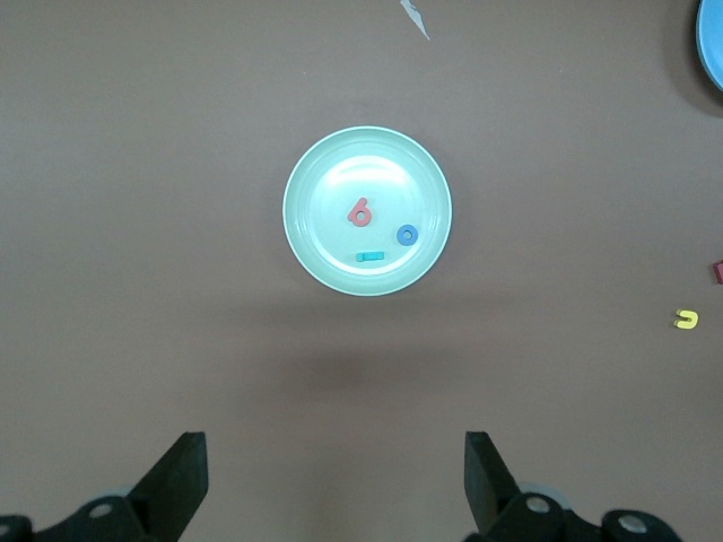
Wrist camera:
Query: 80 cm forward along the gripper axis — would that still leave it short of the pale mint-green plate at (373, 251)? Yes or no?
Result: No.
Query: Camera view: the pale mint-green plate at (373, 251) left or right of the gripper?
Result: right
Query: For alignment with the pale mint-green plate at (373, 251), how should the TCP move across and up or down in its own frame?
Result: Right: 2.0 cm; up: 6.0 cm.
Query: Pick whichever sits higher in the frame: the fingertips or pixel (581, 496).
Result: The fingertips.
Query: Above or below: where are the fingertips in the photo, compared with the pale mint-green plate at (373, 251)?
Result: Below.
